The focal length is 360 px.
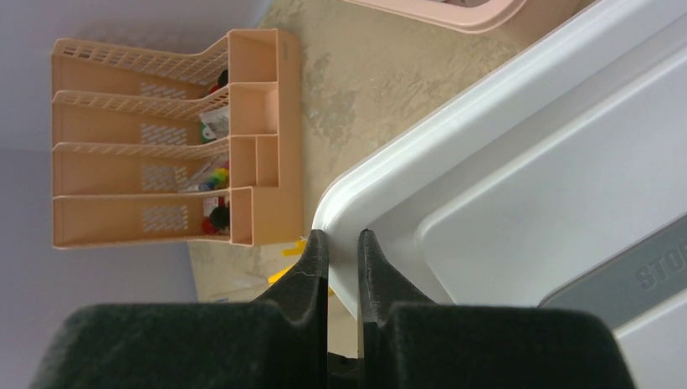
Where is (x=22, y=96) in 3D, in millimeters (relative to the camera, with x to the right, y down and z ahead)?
(-594, -181, 677)

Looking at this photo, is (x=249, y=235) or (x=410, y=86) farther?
(x=249, y=235)

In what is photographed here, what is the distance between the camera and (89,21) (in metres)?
0.590

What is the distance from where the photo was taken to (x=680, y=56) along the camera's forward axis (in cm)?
13.2

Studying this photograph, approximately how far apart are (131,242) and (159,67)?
0.321 meters

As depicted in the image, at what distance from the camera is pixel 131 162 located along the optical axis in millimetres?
681

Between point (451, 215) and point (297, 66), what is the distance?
0.485 metres

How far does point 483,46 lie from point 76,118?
65.0 cm

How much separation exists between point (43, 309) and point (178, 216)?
31.2 centimetres

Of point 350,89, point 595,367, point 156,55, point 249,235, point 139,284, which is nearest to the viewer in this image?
point 595,367

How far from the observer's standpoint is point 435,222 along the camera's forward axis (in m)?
0.153

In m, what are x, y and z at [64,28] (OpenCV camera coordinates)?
(-0.448, -0.266, 0.588)

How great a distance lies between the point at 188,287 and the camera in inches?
35.55

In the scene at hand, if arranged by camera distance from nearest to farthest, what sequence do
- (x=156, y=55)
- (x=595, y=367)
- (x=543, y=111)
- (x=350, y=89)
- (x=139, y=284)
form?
(x=595, y=367) → (x=543, y=111) → (x=350, y=89) → (x=156, y=55) → (x=139, y=284)

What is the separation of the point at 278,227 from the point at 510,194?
16.60 inches

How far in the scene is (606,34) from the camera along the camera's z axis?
0.119 metres

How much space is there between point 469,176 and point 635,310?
3.76 inches

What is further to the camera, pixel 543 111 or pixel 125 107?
pixel 125 107

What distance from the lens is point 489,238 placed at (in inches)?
6.01

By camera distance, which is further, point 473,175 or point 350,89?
point 350,89

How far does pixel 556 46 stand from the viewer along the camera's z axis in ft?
0.402

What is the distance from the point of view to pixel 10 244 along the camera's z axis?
0.722 metres

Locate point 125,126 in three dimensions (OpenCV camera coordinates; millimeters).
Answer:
(-402, -125, 675)
